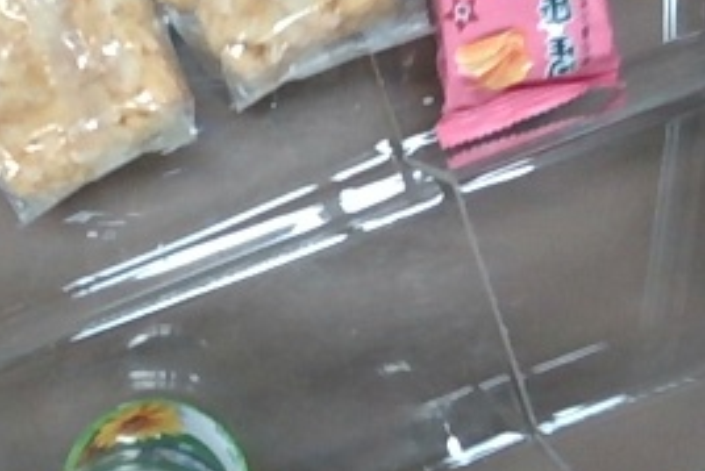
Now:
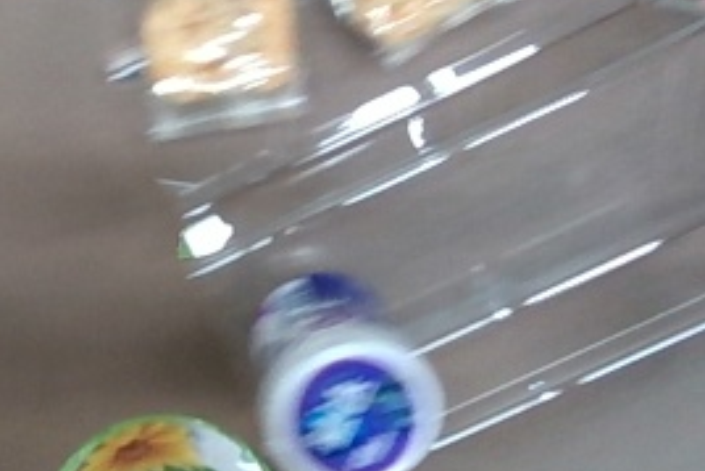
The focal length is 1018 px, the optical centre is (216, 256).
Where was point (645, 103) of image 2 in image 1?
[412, 300]
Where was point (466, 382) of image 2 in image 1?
out of view
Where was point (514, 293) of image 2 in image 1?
out of view
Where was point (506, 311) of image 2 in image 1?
out of view
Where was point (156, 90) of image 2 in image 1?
out of view
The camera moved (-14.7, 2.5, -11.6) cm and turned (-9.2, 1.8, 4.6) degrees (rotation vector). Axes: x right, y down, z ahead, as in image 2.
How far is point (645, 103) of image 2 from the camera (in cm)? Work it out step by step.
Match in image 1: (412, 300)
Lens distortion: small
With the camera's turn undone = (412, 300) rotated by (9.2, -1.8, -4.6) degrees = (377, 122)
Disparity in x = 377 - 645 = -268 px
Pixels from centre = 377 - 216 = 161 px
Depth = (focal length · move right - pixels from centre · move ahead) / disparity = (1018 · (-14.7) - 161 · (-11.6)) / (-268) = (-14964.6 - (-1867.6)) / (-268) = -13097 / (-268) = 48.9 cm
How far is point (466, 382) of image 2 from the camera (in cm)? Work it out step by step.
Match in image 1: out of view, so can't triangulate
Estimated depth ≈ 51.8 cm
